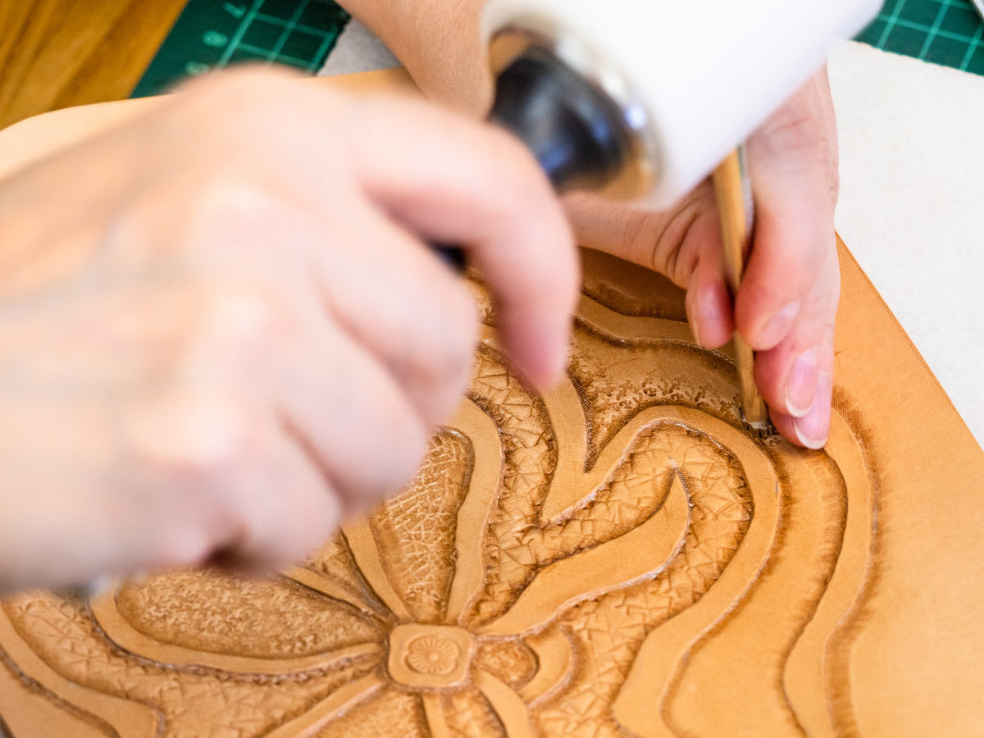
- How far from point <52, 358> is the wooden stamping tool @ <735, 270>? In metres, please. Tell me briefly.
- About 0.172 metres apart.
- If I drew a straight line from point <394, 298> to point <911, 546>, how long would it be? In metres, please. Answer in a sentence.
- They're about 0.156 metres apart.
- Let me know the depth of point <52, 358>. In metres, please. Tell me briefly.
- 0.201 metres, roughly.
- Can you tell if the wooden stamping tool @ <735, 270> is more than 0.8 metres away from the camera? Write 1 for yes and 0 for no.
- 0
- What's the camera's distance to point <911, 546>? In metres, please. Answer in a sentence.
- It's roughly 0.309 metres from the lens.
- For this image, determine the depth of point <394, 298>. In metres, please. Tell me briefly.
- Somewhere near 0.210 metres.
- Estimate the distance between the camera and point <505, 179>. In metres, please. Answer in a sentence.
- It's 0.218 metres away.
